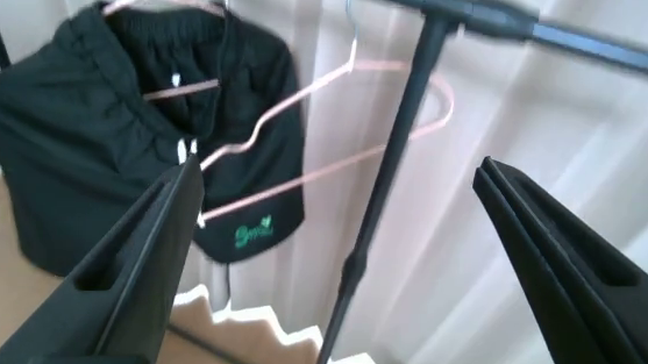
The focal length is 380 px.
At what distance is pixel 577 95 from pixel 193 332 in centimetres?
118.4

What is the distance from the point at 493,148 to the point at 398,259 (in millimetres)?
408

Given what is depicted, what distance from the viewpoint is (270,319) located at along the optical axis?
1264 millimetres

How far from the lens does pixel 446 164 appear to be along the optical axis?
0.71m

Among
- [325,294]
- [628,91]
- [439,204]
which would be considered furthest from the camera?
[325,294]

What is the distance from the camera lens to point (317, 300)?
1214mm

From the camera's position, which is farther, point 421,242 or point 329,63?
point 421,242

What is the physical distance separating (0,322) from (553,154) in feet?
5.06

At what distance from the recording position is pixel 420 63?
1.529 feet

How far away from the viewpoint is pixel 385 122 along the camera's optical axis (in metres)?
0.69

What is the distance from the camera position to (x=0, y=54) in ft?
2.82

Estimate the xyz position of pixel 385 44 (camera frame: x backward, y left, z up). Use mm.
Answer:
(-588, -96, 214)

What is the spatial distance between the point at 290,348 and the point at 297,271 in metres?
0.27

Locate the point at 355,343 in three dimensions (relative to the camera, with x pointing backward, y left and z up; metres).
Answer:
(-1.264, -0.107, -0.551)

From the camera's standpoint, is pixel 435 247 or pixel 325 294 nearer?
pixel 435 247

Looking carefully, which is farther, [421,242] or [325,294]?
[325,294]

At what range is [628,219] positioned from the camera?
2.186 feet

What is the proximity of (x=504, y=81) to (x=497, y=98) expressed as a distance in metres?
0.03

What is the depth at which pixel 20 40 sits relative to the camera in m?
0.81

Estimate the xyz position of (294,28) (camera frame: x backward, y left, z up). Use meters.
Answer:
(-0.626, 0.049, 0.256)

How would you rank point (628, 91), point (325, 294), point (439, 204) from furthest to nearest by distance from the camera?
point (325, 294)
point (439, 204)
point (628, 91)

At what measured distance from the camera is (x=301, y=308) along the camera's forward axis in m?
1.28

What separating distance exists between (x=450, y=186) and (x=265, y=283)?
74.8cm
